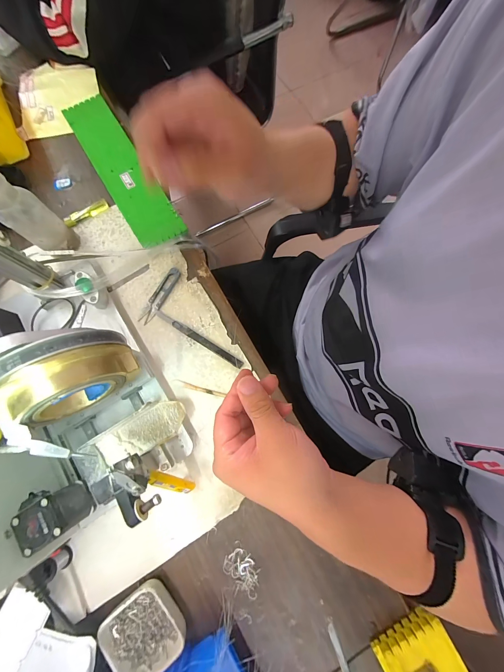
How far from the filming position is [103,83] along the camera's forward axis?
20.96 inches

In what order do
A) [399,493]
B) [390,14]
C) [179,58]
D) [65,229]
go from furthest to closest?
[390,14] → [179,58] → [65,229] → [399,493]

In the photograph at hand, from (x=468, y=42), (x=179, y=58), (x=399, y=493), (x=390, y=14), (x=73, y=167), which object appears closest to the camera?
(x=468, y=42)

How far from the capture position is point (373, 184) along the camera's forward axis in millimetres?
330

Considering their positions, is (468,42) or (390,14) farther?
(390,14)

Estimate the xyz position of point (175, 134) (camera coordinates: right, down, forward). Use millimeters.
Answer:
(-53, -139, 179)

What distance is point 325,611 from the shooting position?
333mm

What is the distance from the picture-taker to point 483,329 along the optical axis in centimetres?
19.4

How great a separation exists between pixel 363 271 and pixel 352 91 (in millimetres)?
1736

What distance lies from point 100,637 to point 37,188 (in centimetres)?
66.7

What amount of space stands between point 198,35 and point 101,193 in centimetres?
47.9

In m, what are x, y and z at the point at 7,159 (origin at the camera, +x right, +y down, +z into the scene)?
(-0.440, -0.317, 0.467)

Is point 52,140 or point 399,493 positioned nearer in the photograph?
point 399,493

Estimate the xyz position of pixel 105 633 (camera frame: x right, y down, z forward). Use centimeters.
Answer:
(-17.4, 35.3, 30.8)

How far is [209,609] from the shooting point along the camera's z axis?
0.330m

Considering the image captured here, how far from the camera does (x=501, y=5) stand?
169 mm

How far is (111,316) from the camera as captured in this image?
397mm

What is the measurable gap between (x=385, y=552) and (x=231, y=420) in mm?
177

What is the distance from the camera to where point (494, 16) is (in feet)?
0.569

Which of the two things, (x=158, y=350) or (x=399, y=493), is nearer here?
(x=399, y=493)

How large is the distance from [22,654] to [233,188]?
56.8 cm

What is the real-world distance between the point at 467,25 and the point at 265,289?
397mm

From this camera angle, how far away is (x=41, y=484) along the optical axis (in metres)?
0.317
